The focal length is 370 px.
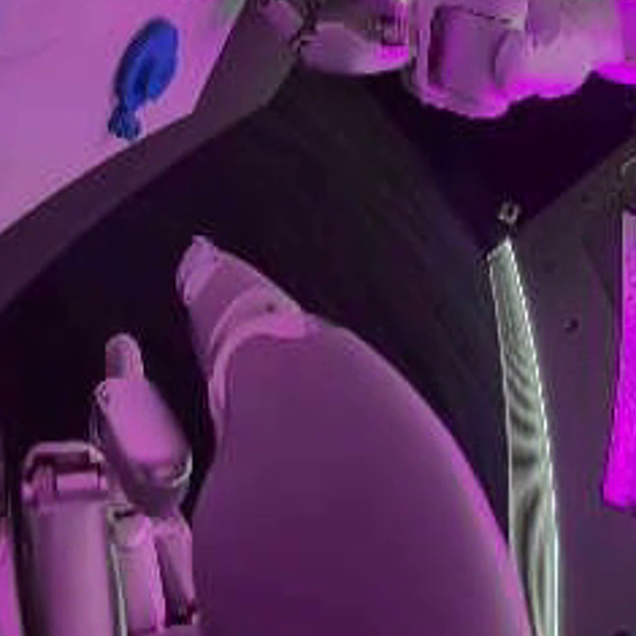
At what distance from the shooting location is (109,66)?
202 millimetres

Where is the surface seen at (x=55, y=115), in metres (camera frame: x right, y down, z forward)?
(-0.152, -0.110, 0.178)

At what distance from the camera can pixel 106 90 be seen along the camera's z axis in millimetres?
217

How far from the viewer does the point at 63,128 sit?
194mm

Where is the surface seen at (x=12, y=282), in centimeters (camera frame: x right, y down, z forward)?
(-25.5, -3.7, 24.0)

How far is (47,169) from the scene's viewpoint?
20.1 centimetres

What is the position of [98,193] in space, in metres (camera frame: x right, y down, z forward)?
(-0.211, -0.110, 0.319)

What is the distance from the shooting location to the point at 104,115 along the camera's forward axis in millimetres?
233

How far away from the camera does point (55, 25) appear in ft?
0.43

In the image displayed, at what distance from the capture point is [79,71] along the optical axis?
0.18m

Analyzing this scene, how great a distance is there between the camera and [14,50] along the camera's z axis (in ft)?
0.37

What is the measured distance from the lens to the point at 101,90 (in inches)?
8.30
